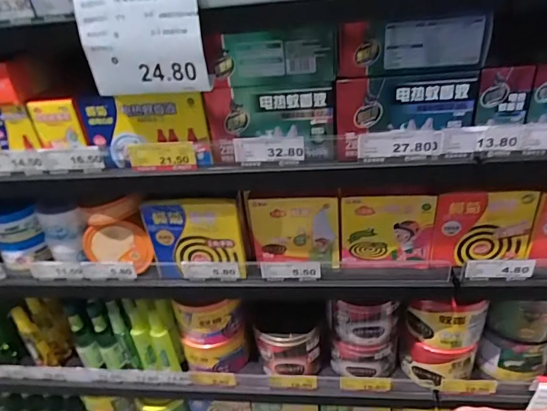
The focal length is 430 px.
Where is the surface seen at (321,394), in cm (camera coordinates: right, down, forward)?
(9.0, 35.9, 81.6)

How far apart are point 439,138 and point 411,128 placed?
0.121 ft

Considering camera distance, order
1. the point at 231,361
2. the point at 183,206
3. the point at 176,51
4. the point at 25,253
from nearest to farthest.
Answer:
the point at 176,51, the point at 183,206, the point at 25,253, the point at 231,361

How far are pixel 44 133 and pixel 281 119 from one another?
12.82 inches

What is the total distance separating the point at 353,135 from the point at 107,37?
1.011 feet

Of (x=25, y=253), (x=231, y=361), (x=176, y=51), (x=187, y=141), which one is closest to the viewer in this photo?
(x=176, y=51)

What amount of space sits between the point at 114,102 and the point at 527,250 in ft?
2.024

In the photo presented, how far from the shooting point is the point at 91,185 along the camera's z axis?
615 mm

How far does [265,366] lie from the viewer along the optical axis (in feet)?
2.737

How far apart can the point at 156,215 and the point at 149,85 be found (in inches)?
8.30

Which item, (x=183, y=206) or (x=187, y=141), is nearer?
(x=187, y=141)

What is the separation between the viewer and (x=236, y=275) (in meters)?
0.681

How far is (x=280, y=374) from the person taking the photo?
0.813 metres

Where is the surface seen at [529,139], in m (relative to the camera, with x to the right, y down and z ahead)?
(0.309, -0.080, 0.519)

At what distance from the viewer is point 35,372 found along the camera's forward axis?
88.7cm

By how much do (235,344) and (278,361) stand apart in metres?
0.091

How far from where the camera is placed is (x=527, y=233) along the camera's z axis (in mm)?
620

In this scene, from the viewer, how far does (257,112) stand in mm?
540

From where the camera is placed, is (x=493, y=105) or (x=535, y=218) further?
(x=535, y=218)

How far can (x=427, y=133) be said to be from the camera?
0.527 metres

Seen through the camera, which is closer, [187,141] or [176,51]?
[176,51]

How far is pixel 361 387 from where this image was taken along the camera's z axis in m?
0.802

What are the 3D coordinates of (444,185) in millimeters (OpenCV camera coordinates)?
(228, -27, 574)
